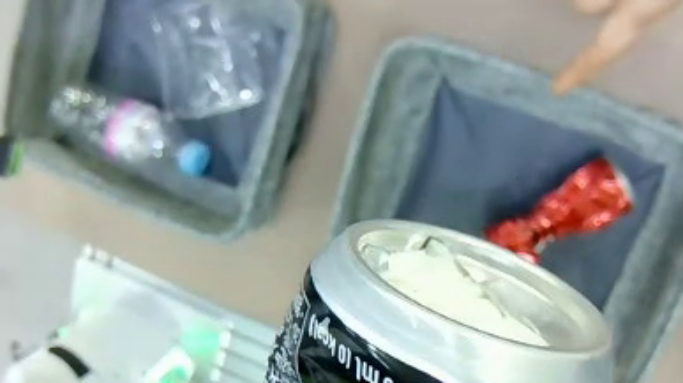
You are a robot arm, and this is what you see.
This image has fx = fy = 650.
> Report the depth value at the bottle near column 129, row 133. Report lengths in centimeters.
57.9 centimeters
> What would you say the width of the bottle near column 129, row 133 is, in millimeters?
60 millimeters
